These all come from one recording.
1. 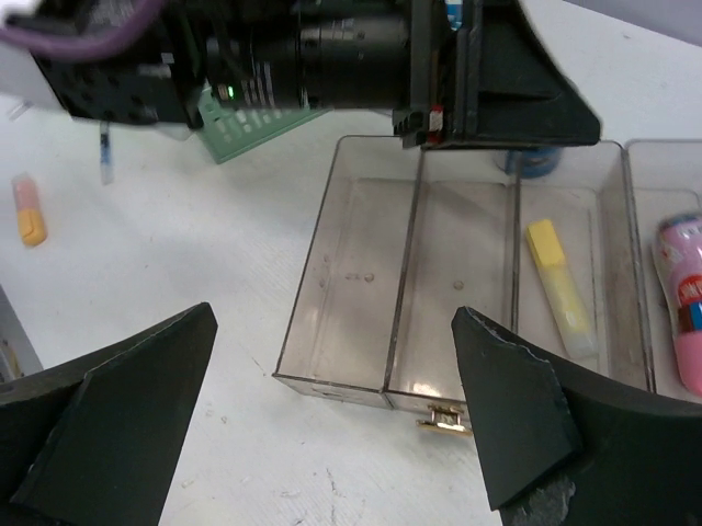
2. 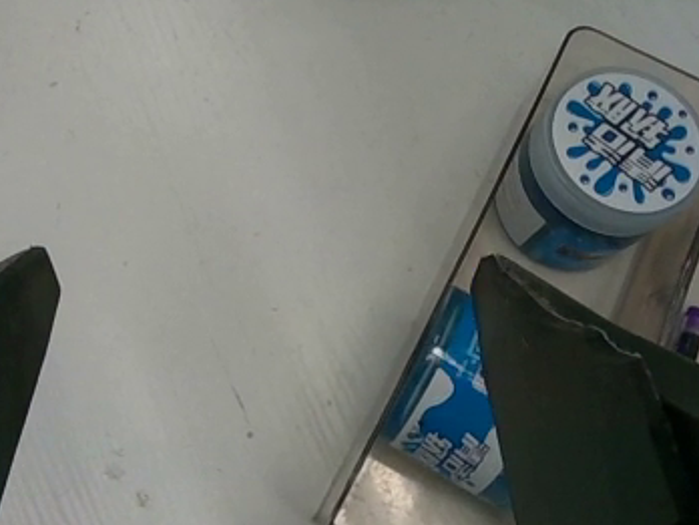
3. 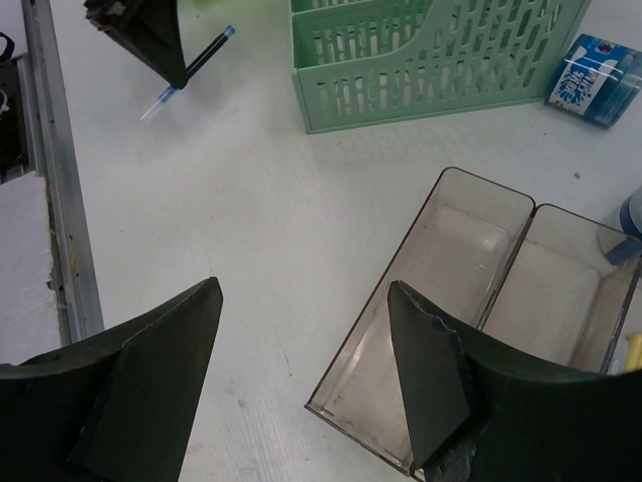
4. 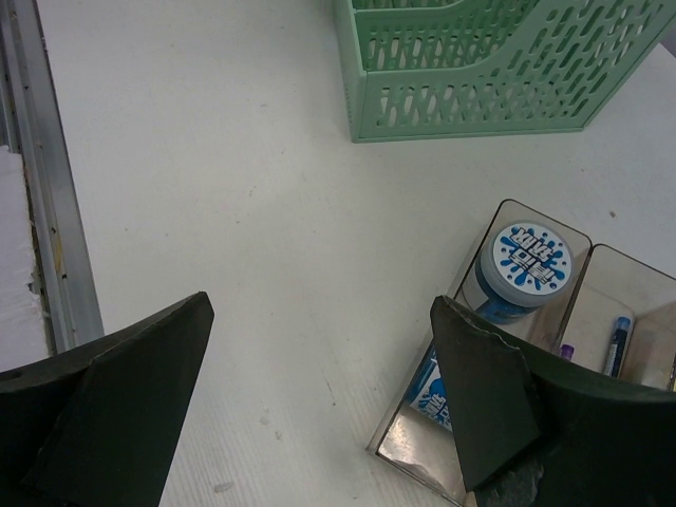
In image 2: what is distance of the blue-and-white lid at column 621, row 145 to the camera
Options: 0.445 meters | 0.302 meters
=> 0.302 meters
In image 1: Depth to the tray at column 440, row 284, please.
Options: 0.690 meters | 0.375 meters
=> 0.375 meters
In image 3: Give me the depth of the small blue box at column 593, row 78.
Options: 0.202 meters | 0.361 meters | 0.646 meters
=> 0.361 meters
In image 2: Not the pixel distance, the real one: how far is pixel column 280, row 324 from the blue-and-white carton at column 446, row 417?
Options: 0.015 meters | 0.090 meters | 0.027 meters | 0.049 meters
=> 0.090 meters
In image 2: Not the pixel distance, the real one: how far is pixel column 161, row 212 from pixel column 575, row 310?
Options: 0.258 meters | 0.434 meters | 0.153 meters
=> 0.258 meters
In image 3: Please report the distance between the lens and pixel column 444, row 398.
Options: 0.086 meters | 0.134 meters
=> 0.086 meters
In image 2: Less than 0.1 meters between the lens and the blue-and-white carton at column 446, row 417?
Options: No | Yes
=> No
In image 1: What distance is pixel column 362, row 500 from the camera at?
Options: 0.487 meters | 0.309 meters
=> 0.309 meters
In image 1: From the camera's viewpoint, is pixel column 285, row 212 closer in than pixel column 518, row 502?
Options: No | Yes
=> No
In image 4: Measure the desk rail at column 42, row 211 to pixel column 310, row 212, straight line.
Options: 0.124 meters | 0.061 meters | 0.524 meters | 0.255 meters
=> 0.255 meters
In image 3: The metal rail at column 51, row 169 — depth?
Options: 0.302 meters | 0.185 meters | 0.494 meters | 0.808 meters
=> 0.494 meters
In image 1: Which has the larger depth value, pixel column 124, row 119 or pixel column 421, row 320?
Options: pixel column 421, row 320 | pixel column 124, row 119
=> pixel column 421, row 320
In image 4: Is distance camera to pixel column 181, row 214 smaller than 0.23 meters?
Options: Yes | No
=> No
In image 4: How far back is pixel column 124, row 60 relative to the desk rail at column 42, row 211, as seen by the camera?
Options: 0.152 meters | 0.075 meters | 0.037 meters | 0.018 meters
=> 0.075 meters
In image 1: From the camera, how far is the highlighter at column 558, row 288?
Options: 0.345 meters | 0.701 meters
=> 0.345 meters
